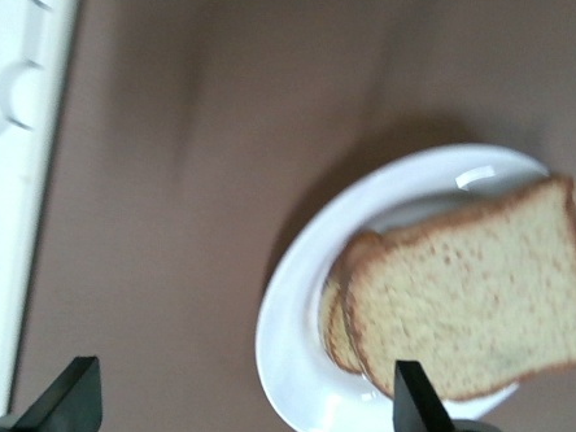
viewer distance to the spot at 40,155	24.2cm
the plate at 300,376 distance from lens	32.3cm
distance to the spot at 555,97 minus distance to the spot at 157,34	7.4cm
range the spot at 273,179 to the plate at 300,376	12.9cm
the spot at 345,396 to the spot at 164,226 straight line	17.5cm
direct distance the spot at 555,97–the spot at 157,34	24.1cm
